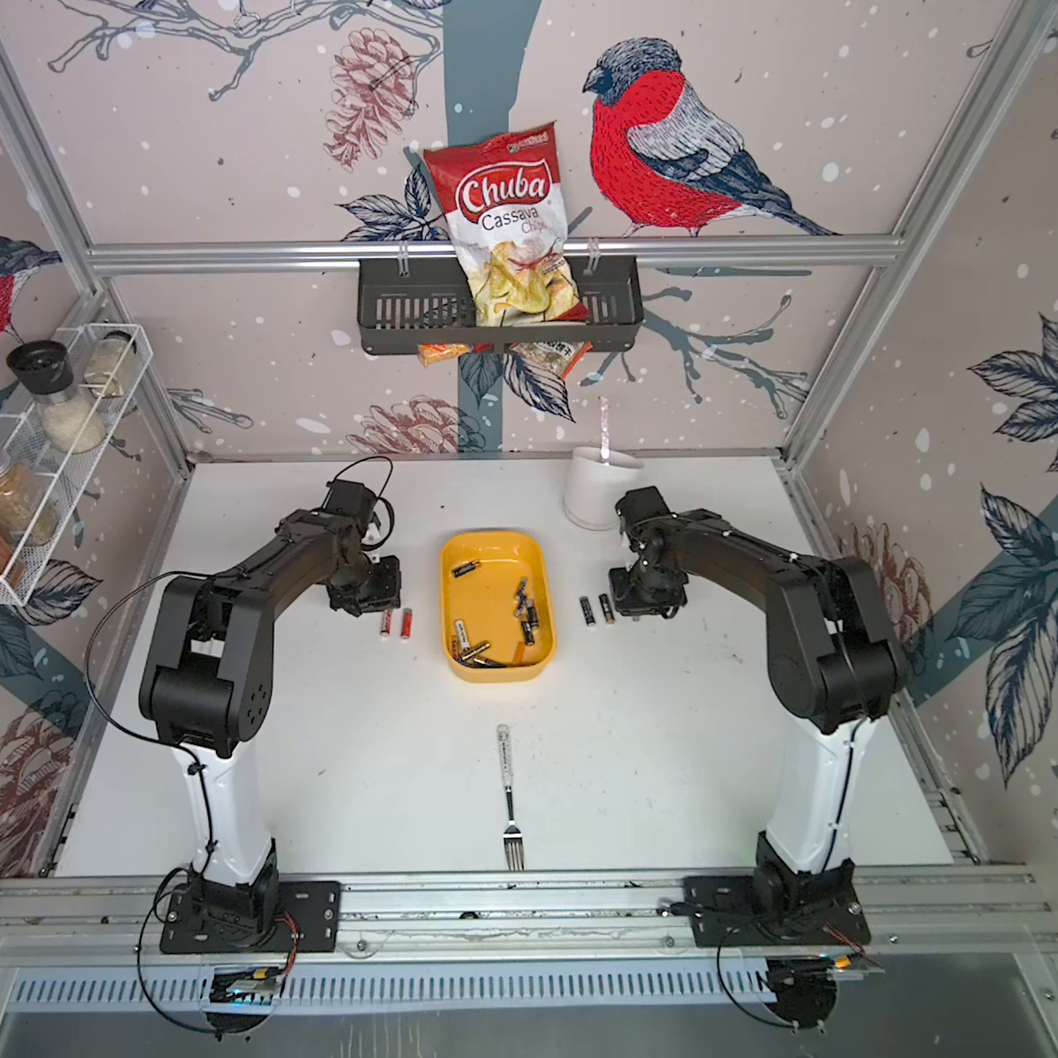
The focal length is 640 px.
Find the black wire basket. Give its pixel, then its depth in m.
(401, 309), 0.960 m
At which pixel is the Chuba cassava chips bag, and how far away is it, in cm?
(502, 197), 83.6 cm
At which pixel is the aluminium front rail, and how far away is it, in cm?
(1007, 902), 76.4 cm
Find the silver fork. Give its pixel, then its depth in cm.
(513, 842), 80.2 cm
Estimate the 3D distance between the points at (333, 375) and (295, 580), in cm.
59.6
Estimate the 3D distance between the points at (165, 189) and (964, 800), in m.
1.394
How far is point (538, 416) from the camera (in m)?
1.241
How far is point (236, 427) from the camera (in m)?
1.236
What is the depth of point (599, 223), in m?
0.959
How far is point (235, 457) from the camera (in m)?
1.269
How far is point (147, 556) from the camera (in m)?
1.155
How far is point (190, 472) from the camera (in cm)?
125.8
